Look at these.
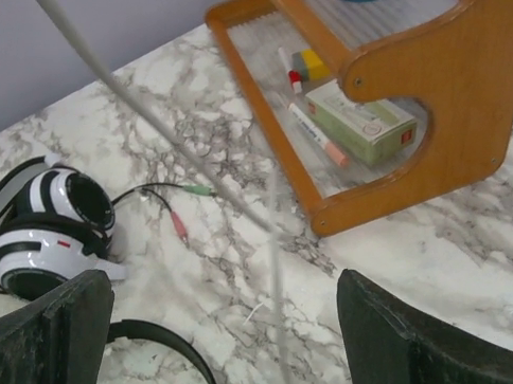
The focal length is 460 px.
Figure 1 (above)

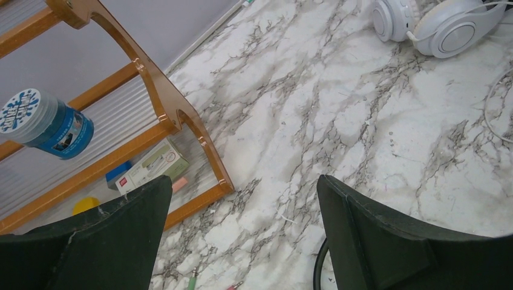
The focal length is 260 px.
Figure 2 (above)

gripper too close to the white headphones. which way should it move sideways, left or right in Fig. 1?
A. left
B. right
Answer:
B.
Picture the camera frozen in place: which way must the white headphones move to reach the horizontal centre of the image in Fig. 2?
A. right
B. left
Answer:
B.
